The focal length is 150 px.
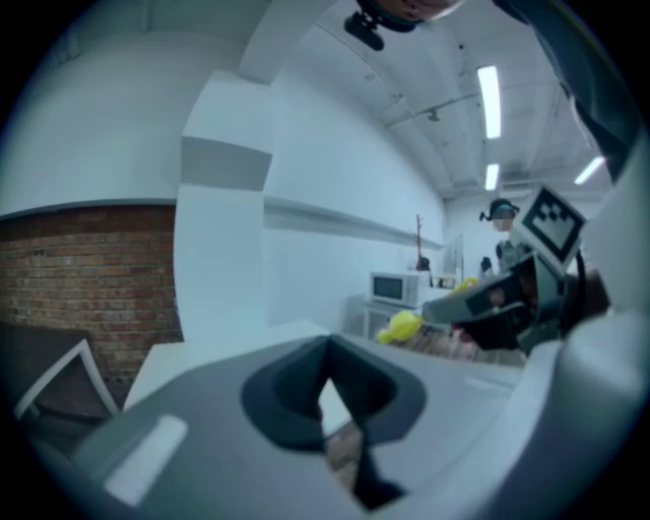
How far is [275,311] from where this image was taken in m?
0.921

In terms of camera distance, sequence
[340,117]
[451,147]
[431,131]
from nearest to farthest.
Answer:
[340,117] → [431,131] → [451,147]

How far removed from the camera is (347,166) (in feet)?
3.771

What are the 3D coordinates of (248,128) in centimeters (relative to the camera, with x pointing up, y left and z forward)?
(57.5, 33.8, 50.5)

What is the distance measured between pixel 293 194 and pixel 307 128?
580 mm

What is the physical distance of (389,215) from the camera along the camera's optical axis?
5.066ft

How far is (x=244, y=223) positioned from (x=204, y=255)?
227 mm

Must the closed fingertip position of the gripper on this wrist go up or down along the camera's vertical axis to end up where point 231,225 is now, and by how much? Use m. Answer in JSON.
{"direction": "up", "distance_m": 0.207}

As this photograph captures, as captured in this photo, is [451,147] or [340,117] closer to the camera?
[340,117]

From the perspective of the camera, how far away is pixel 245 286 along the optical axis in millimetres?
663

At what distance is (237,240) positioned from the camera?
2.105 ft

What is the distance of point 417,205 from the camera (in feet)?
7.167

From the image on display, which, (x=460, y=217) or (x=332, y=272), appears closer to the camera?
(x=332, y=272)

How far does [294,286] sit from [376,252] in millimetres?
1003

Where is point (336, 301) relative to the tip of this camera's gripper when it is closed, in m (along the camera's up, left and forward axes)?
(-0.292, -0.083, 1.140)

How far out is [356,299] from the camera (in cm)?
141.4

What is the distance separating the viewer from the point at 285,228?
0.967 m

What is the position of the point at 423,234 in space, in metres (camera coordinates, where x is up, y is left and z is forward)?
(0.430, -1.620, 2.292)

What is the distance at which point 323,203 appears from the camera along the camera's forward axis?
0.979 m

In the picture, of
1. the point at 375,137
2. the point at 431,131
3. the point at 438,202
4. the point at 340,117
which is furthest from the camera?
the point at 438,202

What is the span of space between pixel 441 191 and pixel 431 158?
1595 mm

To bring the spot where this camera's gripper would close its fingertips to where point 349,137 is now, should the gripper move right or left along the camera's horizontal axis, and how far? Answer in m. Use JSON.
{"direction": "right", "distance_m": 0.214}

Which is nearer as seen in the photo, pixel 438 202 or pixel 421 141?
pixel 421 141

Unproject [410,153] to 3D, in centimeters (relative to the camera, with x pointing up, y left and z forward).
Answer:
(193.4, -154.7, 225.5)

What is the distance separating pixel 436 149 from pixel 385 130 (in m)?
1.298

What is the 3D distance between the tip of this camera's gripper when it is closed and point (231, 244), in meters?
0.685

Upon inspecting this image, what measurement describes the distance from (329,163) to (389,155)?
1.191 m
